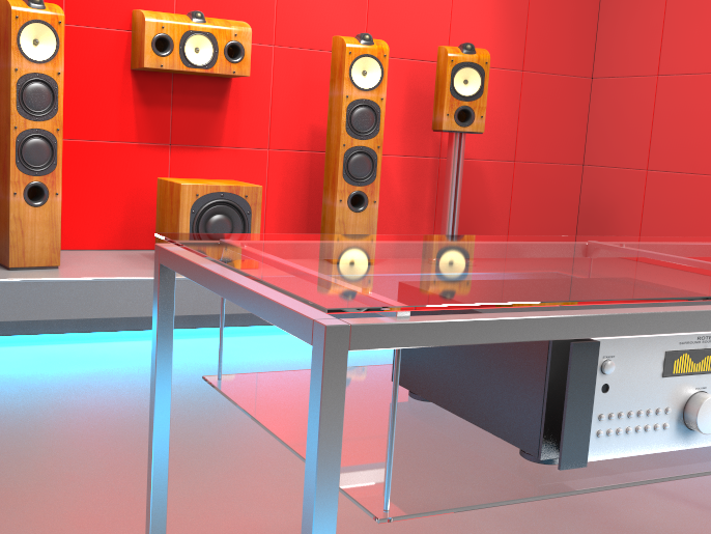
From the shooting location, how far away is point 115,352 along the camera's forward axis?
3.36 metres

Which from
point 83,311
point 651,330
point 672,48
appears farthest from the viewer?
point 672,48

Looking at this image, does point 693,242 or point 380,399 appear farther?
point 693,242

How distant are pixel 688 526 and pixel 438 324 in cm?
156

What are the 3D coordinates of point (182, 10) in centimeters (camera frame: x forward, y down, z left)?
(421, -118, 80)

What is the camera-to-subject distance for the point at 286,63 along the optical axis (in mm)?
4496

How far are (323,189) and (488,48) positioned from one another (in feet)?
4.48

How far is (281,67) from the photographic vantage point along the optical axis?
4.49 meters

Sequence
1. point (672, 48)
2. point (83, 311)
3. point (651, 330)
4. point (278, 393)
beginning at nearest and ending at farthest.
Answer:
point (651, 330), point (278, 393), point (83, 311), point (672, 48)

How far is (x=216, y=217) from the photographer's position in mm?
3805

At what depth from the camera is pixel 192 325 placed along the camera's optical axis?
152 inches

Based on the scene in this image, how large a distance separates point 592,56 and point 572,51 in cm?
15

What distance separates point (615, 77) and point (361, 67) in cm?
181

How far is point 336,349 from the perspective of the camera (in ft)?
2.69

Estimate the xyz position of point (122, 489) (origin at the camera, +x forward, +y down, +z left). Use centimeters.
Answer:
(210, 52, 54)

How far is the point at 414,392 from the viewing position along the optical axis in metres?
1.27

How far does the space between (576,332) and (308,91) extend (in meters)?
3.77

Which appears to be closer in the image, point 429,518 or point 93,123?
point 429,518

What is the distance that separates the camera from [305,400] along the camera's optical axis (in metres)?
1.25

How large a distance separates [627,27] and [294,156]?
2032 millimetres

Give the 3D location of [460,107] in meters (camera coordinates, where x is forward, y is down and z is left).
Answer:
(4.36, -0.75, -0.49)

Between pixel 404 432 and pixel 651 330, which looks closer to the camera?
pixel 651 330

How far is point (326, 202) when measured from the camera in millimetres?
4315
